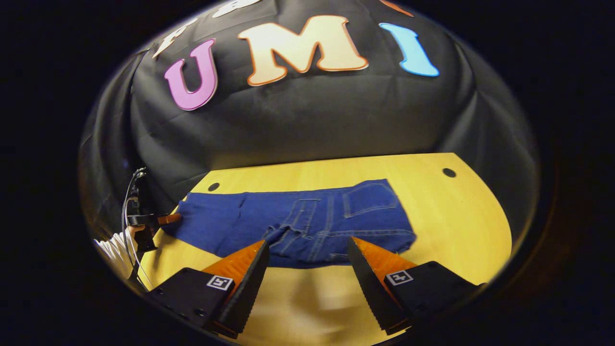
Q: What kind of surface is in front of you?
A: A light, yellowish wooden tabletop.
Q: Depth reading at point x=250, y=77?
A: It's about 35.5 cm away.
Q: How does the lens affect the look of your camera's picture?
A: Fisheye distortion with black, rounded edges.
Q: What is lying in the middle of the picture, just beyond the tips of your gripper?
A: It is a folded pair of dark blue jeans.
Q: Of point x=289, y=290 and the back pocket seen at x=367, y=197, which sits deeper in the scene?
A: The back pocket seen at x=367, y=197 is farther.
